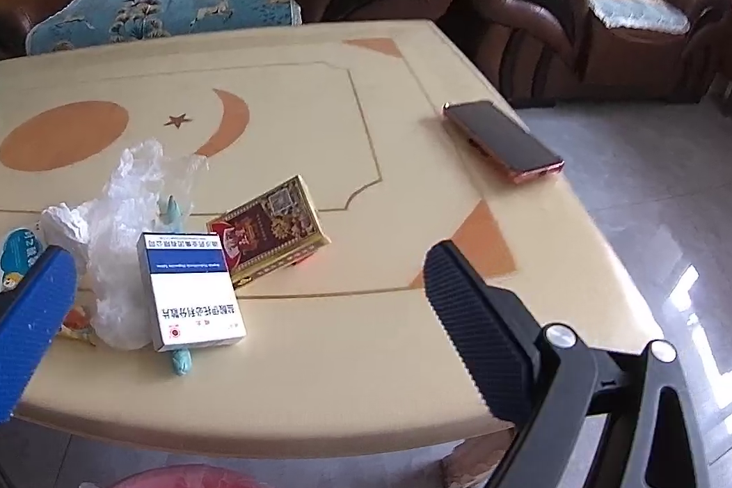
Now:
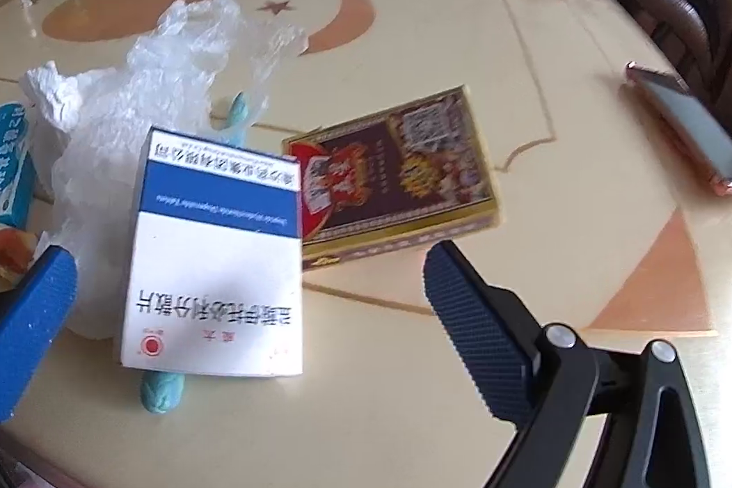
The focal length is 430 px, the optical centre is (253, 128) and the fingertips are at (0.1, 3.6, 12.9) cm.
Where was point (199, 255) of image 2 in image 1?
[183, 288]
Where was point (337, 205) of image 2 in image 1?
[243, 251]
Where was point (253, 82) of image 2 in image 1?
[182, 193]
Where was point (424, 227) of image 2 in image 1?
[288, 252]
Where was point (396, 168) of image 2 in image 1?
[268, 226]
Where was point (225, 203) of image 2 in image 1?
[188, 262]
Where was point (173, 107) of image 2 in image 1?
[144, 218]
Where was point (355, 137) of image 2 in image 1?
[245, 214]
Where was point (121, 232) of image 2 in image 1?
[139, 289]
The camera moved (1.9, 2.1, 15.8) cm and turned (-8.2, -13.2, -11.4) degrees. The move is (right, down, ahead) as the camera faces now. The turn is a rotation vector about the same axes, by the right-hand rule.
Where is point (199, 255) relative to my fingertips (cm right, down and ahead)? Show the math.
Same point in image 1: (183, 288)
Lens distortion: too large to triangulate
Depth ≈ 13.6 cm
Right of the camera ≈ -1.8 cm
Down from the camera ≈ 4.2 cm
From the fingertips = (right, down, depth) - fingertips = (-1.8, 4.2, 13.6) - (0.1, 3.6, 12.9) = (-1.9, 0.6, 0.7) cm
Would the fingertips close on that exact spot? maybe
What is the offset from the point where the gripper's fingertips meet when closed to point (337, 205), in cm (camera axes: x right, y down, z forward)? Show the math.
Same point in image 1: (243, 251)
Lens distortion: too large to triangulate
Depth ≈ 16.6 cm
Right of the camera = (x - centre x) * depth / focal length = (337 - 253) * 16.6 / 430 = 3.2 cm
Down from the camera = (y - centre y) * depth / focal length = (205 - 128) * 16.6 / 430 = 3.0 cm
From the fingertips = (right, down, depth) - fingertips = (3.2, 3.0, 16.6) - (0.1, 3.6, 12.9) = (3.1, -0.6, 3.7) cm
Would the fingertips close on that exact spot? no
